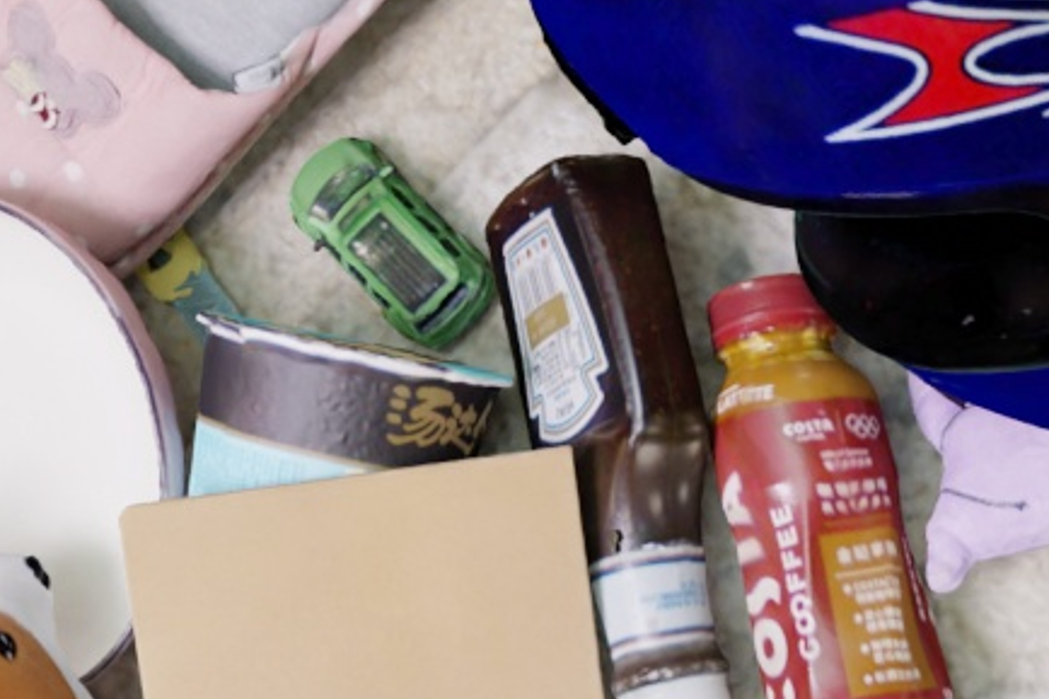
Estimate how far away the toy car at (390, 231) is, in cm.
81.0
